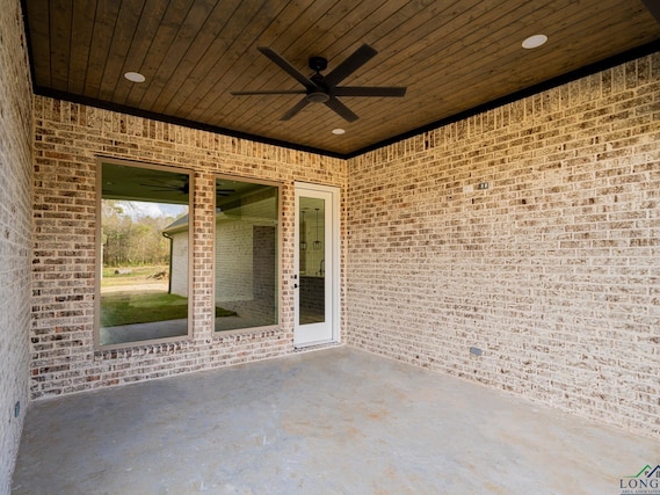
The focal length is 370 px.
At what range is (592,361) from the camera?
340 centimetres

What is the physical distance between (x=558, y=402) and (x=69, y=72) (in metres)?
5.72

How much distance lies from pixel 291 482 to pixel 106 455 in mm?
1446

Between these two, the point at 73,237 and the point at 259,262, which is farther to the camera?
the point at 259,262

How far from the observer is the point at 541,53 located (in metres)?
3.26

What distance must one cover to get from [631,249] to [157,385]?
4933mm

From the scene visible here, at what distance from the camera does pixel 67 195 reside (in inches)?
157

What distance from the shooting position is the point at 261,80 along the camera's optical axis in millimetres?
3726

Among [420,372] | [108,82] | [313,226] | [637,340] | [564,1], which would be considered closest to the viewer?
[564,1]

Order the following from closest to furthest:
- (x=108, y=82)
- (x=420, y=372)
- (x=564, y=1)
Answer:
1. (x=564, y=1)
2. (x=108, y=82)
3. (x=420, y=372)

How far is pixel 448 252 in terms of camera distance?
4.69 meters

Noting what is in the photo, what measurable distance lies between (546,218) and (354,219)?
9.87ft

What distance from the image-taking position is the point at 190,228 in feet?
15.8

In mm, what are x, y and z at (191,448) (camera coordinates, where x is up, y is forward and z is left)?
(-1541, 2820, 1062)

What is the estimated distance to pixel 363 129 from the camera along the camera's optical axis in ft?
16.7

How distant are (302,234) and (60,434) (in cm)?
383

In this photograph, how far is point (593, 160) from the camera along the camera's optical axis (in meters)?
3.44

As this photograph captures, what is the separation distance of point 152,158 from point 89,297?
5.86 ft

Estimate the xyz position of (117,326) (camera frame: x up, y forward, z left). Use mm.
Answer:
(-926, 4303, 2497)

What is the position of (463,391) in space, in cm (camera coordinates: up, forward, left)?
(-158, 407, -146)

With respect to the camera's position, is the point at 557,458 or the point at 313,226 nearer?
the point at 557,458

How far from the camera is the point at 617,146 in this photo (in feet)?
10.8

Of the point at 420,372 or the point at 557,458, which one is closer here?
the point at 557,458
